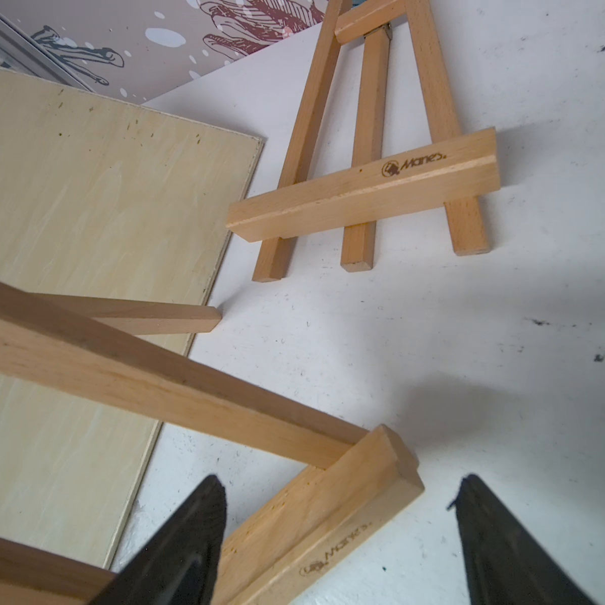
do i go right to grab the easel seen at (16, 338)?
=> no
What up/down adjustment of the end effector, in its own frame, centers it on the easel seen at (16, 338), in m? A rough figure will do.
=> up: 0.04
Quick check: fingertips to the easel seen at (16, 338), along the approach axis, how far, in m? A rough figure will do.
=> 0.01
